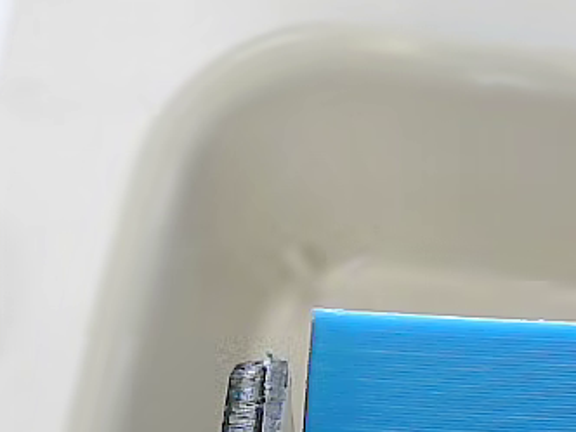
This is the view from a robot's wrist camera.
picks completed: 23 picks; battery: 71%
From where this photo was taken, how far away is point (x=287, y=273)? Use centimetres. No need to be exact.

As far as I can tell, point (x=287, y=273) is 34 cm from the camera.

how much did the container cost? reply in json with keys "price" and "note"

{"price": null, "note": "can't tell the price from a photo"}

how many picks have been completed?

23 picks have been completed.

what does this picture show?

a close-up of the corner of a pale container on a white surface, with a flat blue thing and a small dark grey ridged piece at the bottom.

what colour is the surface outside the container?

white, or very light grey

